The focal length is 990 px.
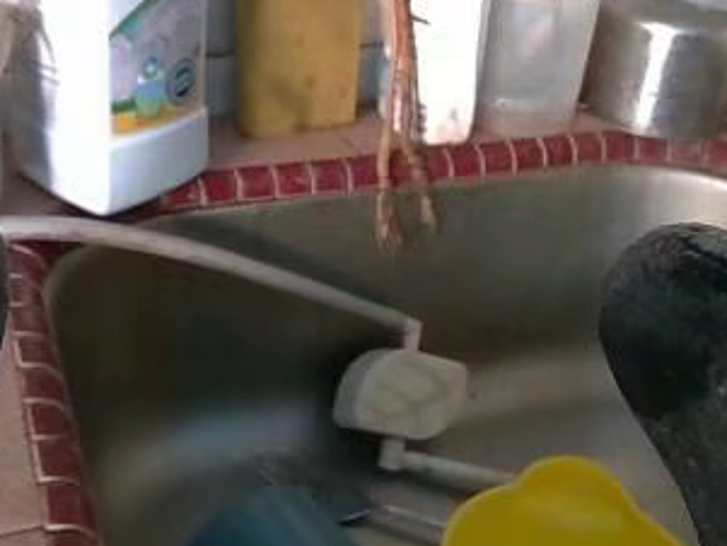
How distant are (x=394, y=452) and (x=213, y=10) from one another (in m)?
0.258

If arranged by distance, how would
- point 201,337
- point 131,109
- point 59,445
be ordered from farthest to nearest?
1. point 201,337
2. point 131,109
3. point 59,445

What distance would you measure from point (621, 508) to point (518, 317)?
14.8cm

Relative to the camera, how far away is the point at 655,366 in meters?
0.101

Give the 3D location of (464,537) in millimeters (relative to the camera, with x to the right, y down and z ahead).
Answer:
(42, 115, 448)

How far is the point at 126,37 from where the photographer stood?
0.396 m

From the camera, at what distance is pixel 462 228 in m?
0.546

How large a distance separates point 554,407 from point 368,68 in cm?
23.1

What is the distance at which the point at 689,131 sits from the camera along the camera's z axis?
0.582 meters

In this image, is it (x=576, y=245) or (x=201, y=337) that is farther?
(x=576, y=245)

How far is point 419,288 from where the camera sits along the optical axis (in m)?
0.551

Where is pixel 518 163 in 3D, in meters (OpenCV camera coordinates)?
(0.084, -0.062, 0.549)

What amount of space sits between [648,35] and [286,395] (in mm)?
287

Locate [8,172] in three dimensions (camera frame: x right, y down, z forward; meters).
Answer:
(-0.170, -0.047, 0.443)

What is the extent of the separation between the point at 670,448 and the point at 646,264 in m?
0.018

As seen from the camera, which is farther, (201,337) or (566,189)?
(566,189)

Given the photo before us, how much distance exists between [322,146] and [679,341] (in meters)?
0.437

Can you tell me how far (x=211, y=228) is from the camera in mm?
475

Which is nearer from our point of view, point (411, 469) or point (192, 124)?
point (192, 124)

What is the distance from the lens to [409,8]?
0.501 metres

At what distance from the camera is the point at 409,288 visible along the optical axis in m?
0.548

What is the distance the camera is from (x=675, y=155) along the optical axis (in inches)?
22.74

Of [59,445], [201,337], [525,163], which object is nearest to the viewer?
[59,445]
